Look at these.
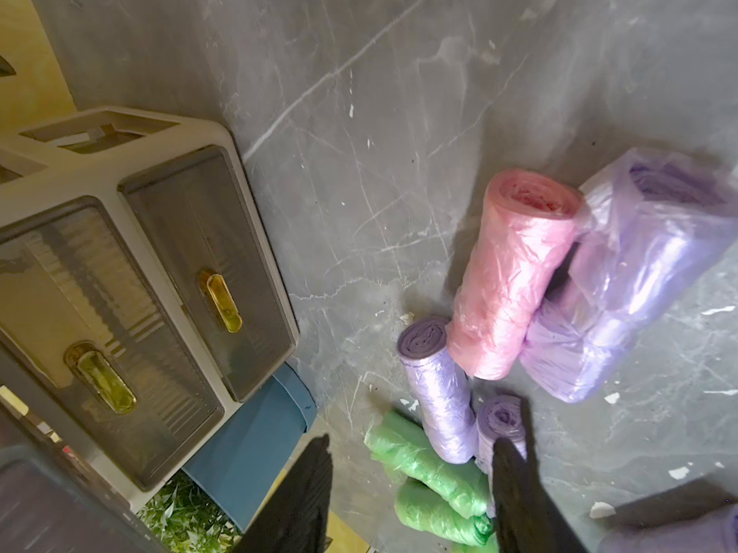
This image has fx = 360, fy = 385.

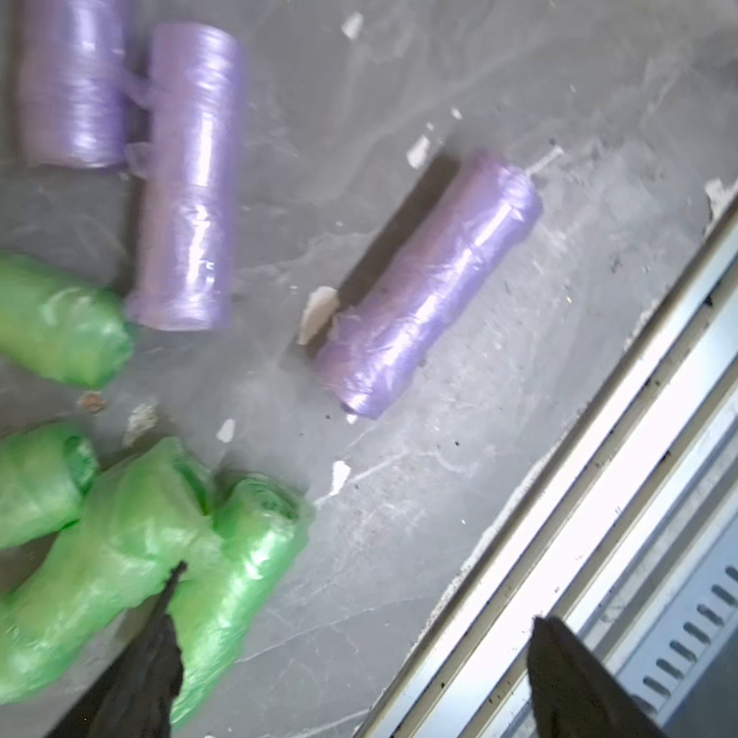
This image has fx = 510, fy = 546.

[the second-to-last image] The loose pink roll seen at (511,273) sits 14.7 centimeters from the camera.
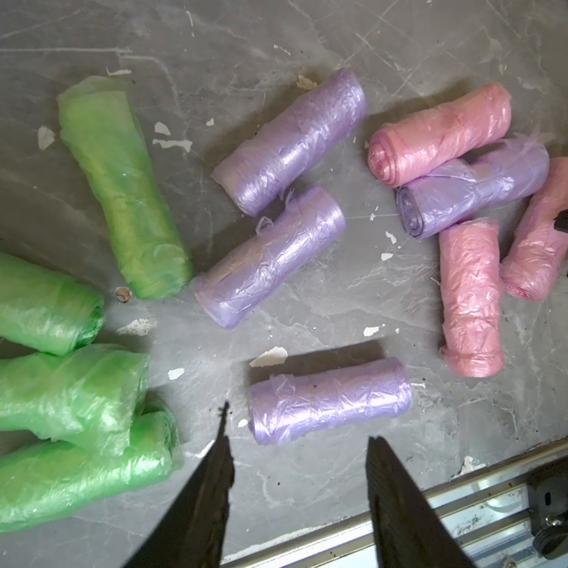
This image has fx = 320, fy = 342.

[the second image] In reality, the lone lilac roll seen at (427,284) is 3.3 centimeters wide.
